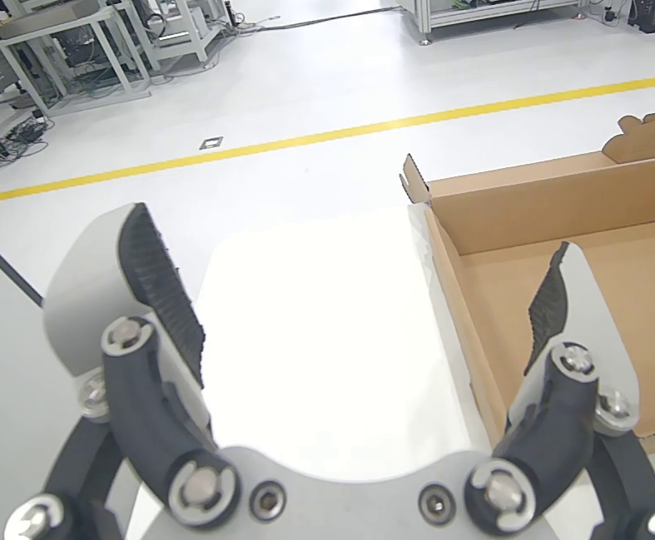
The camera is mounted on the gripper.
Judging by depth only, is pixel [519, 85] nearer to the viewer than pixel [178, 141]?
Yep.
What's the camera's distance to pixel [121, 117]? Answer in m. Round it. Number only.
2.9
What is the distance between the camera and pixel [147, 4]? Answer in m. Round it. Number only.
3.4
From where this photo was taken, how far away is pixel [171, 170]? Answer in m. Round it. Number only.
2.2
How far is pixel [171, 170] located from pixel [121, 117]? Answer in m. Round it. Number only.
1.2
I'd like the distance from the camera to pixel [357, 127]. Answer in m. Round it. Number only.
2.1
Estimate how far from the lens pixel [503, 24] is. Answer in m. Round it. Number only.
2.7
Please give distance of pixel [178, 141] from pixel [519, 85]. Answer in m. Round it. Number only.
2.0
